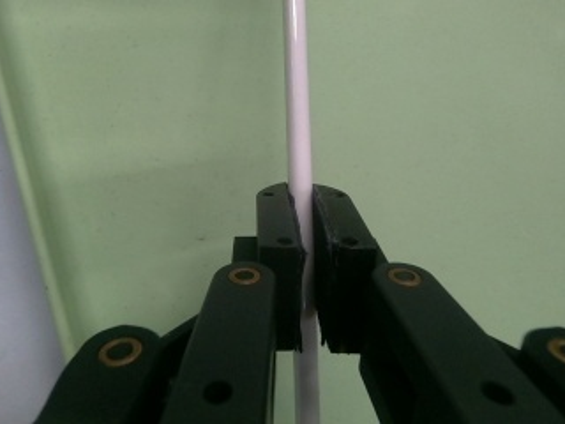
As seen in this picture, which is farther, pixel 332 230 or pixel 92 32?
pixel 92 32

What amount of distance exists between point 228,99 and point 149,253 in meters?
0.063

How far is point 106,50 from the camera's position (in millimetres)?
125

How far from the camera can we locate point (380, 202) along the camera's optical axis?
160 millimetres

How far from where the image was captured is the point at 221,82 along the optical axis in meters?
0.140

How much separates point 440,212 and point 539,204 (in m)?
0.071

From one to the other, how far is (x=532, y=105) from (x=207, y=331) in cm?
23.7

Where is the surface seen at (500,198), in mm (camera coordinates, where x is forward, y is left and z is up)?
(193, -106, 6)

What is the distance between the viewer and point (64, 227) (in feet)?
0.348

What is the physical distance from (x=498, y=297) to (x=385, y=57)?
12.1 centimetres

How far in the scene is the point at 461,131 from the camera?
191mm

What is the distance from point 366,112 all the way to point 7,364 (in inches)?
6.09

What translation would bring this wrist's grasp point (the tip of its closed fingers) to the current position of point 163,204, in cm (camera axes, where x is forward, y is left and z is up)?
(0.9, 4.2, 0.5)

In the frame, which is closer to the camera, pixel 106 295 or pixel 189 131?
pixel 106 295

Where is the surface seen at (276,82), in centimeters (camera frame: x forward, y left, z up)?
(15.1, 0.3, 5.1)

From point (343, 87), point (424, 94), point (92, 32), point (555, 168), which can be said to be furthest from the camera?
point (555, 168)

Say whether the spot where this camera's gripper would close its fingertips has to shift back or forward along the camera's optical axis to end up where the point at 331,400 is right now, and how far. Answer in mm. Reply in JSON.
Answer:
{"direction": "forward", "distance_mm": 18}

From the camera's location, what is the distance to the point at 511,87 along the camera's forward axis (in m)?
0.217

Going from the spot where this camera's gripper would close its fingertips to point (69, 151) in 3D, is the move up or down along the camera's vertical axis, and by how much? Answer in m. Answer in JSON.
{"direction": "up", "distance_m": 0.020}

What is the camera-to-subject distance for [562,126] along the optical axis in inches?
9.03

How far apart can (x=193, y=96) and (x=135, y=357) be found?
101 mm

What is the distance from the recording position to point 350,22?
0.176 m

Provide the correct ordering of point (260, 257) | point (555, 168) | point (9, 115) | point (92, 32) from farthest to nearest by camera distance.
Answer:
point (555, 168) > point (92, 32) > point (9, 115) > point (260, 257)

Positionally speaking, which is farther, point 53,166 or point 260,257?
point 53,166

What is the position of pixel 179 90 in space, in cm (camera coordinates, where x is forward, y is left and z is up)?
(13.2, 3.6, 4.2)

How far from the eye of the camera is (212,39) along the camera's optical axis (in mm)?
143

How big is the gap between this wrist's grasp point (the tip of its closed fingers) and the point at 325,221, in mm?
23
